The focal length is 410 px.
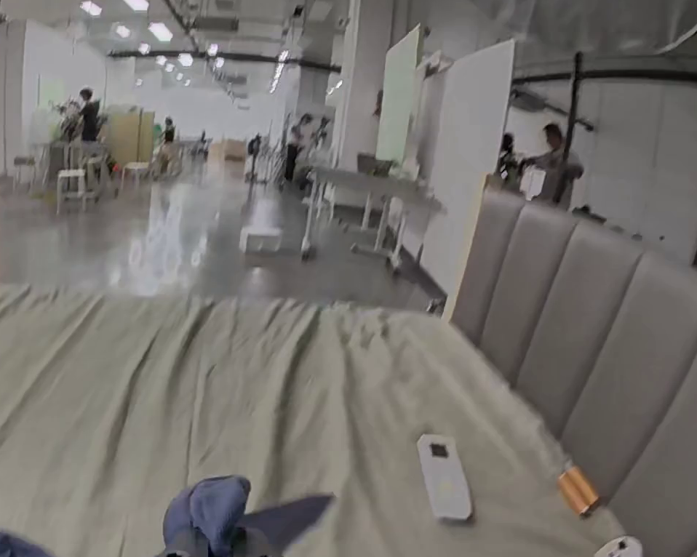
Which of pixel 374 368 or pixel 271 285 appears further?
pixel 271 285

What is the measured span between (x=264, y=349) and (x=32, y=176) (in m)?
6.22

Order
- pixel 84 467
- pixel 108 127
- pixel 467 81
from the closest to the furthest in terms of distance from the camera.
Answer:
pixel 84 467
pixel 467 81
pixel 108 127

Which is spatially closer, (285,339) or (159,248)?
(285,339)

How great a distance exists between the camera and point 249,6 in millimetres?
6542

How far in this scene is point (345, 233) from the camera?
4572 mm

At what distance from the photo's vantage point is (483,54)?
2645mm

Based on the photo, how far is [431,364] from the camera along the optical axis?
2.668 feet

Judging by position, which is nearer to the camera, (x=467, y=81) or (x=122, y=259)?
(x=122, y=259)

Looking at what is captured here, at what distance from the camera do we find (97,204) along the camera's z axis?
4.25 meters

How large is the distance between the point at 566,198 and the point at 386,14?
140.18 inches

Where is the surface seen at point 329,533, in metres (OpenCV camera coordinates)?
(-0.007, 0.264, 0.380)

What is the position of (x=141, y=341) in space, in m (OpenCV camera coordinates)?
(-0.361, 0.105, 0.655)

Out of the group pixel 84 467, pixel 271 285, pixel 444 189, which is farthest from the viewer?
pixel 444 189

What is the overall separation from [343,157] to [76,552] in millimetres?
5805

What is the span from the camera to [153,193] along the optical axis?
5224mm

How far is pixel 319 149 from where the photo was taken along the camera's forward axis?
6.94 m

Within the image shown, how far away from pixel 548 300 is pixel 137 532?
74.9 cm

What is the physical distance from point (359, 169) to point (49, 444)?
3592 mm

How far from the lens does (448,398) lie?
0.70 m

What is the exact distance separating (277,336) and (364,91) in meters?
5.48

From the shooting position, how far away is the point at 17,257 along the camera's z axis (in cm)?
242.2

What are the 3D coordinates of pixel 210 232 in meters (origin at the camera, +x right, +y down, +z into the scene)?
(-1.257, -0.456, 3.707)
